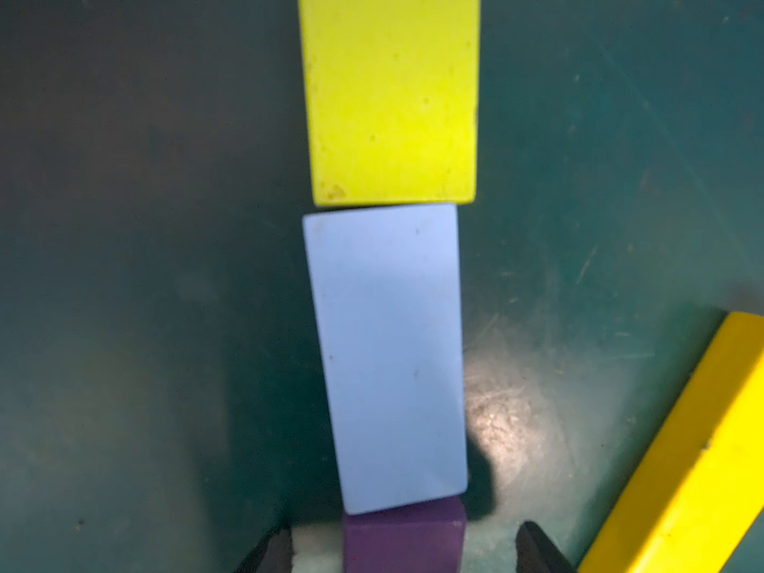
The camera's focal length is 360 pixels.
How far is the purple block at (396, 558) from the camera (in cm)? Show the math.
Actual size ≈ 2.7 cm
Endpoints: (344, 558), (461, 558)
Size in pixels = 461 - 344 = 117 px
Distance from the camera = focal length * actual size / size in pixels = 360 * 2.7 / 117 = 8.3 cm
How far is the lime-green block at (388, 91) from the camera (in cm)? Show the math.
Actual size ≈ 2.9 cm
Endpoints: (305, 91), (477, 91)
Size in pixels = 477 - 305 = 172 px
Distance from the camera = focal length * actual size / size in pixels = 360 * 2.9 / 172 = 6.1 cm
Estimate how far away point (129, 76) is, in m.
0.067
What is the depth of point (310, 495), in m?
0.094
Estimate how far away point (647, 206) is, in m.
0.088
